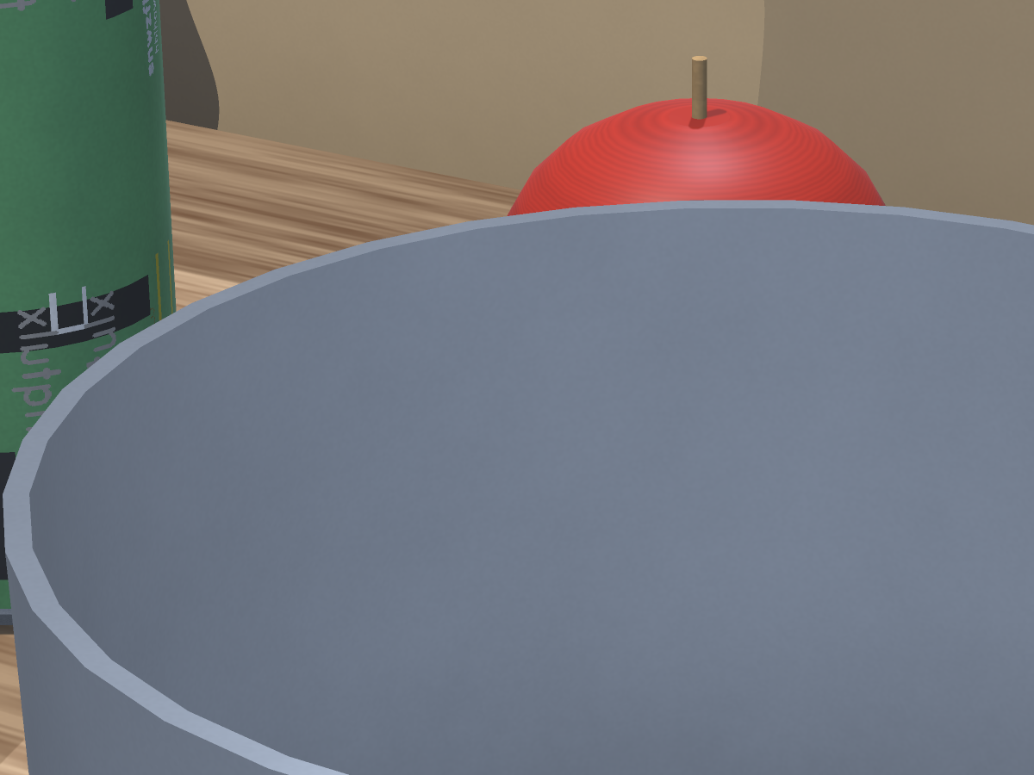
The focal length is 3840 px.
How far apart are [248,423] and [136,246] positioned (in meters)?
0.109

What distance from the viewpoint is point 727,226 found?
513mm

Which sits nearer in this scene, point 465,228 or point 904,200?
point 465,228

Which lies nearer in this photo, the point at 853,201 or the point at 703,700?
the point at 703,700

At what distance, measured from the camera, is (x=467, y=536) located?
20.55 inches

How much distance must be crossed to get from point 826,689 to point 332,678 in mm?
71

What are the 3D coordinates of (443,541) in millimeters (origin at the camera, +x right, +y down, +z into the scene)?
(-10, 21, 520)

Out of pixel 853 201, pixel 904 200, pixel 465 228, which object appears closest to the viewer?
pixel 465 228

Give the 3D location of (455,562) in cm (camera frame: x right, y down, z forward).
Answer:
(-0.8, 2.4, 52.3)

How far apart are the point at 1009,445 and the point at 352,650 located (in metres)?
0.092

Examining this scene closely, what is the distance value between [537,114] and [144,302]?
7.62 inches

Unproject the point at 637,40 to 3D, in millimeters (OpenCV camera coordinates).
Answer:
(24, -69, 761)

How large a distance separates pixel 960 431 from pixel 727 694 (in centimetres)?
5.3

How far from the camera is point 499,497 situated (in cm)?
52.2

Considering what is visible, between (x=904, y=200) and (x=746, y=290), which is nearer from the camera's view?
(x=746, y=290)

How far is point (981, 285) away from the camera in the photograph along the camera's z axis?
50.8 cm

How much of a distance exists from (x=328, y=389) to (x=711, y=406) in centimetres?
5.5

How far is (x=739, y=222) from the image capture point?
20.19 inches

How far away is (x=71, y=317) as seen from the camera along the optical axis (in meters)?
0.591

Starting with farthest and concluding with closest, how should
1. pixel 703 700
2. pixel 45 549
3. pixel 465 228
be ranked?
pixel 703 700, pixel 465 228, pixel 45 549

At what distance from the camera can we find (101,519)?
0.467 m

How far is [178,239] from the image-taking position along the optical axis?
765 millimetres

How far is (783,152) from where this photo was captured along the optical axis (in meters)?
0.628
